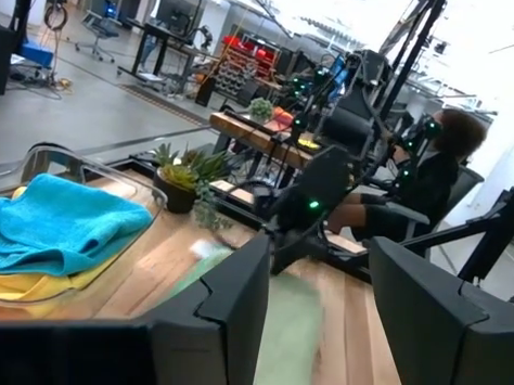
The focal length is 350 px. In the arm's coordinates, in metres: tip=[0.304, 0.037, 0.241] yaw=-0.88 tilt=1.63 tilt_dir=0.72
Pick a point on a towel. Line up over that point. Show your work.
Towel: pixel (51, 232)
Spot straight below the gripper: below the picture
Error right in the picture ~ -0.202 m
Error up in the picture ~ 0.231 m
Picture right, in the arm's axes = (cos(yaw), sin(yaw)) = (cos(-0.88), sin(-0.88)) = (0.637, -0.771)
Picture up, in the arm's axes = (-sin(yaw), cos(yaw)) = (0.771, 0.637)
Move = error right * picture right + error up * picture up = -0.202 * (0.637, -0.771) + 0.231 * (0.771, 0.637) = (0.049, 0.303) m
Target = tip + move = (0.304, 0.037) + (0.049, 0.303) = (0.353, 0.340) m
Length of the move = sqrt(0.049**2 + 0.303**2) = 0.307 m
Lined up before moving (within 0.02 m)? 0.307 >= 0.02, so no
